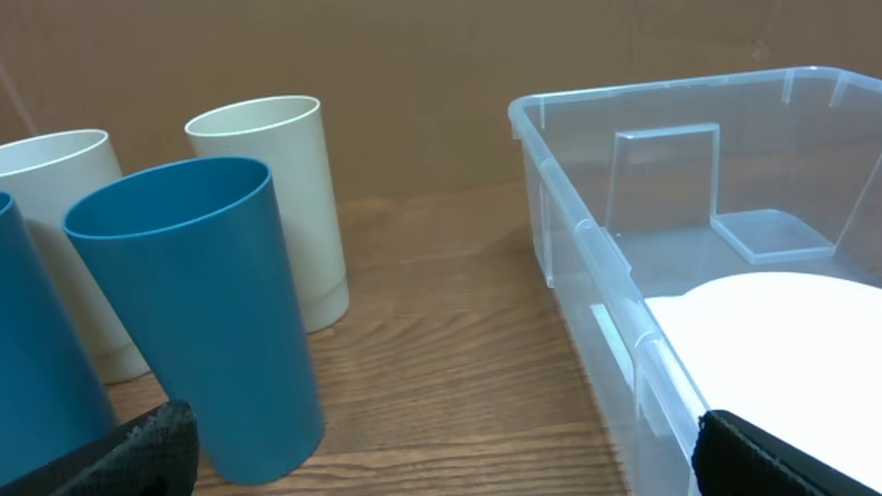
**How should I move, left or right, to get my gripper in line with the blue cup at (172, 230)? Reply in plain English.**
With the gripper as reference, the blue cup at (172, 230) sits to the left.

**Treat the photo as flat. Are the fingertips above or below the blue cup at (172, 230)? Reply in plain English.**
In the photo, the fingertips are below the blue cup at (172, 230).

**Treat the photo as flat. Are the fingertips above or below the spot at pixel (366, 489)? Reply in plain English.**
In the photo, the fingertips are above the spot at pixel (366, 489).

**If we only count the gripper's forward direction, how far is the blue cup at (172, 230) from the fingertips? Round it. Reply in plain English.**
The remaining forward travel before the fingers are even with the blue cup at (172, 230) is 11 centimeters.

